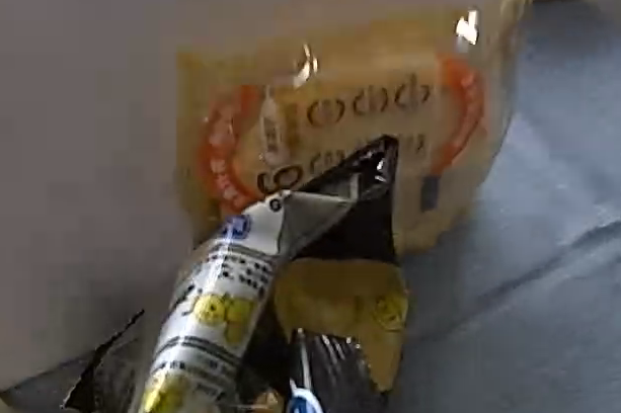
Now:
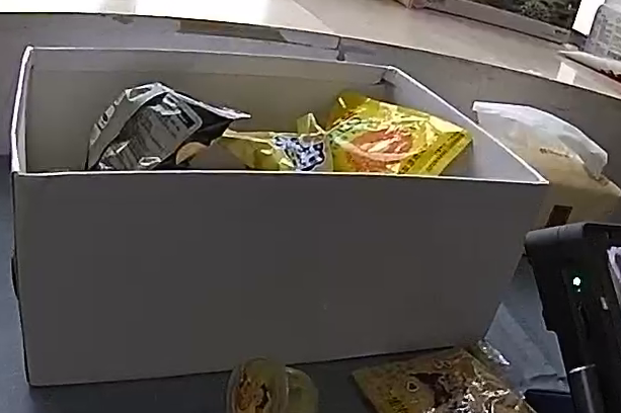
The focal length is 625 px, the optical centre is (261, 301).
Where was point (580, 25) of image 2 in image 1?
out of view
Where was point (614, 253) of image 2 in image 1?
moved
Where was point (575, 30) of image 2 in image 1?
out of view
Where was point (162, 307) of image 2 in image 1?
out of view
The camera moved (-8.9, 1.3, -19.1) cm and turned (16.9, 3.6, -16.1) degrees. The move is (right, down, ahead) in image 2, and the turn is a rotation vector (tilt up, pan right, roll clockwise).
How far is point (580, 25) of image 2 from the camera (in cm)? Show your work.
In image 1: out of view, so can't triangulate
Depth ≈ 92.3 cm
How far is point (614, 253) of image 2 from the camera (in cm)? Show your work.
In image 1: it moved, so can't triangulate
Depth ≈ 20.1 cm
